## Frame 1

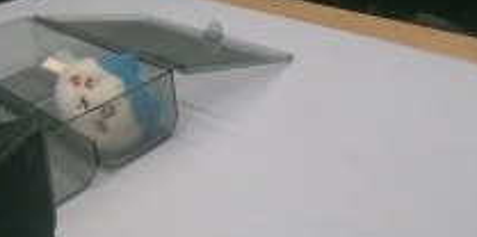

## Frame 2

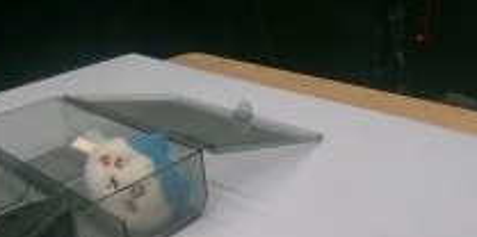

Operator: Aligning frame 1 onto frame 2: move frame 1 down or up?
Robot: down
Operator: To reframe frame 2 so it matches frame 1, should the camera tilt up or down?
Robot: down
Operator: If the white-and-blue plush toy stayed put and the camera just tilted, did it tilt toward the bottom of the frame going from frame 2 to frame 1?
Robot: yes
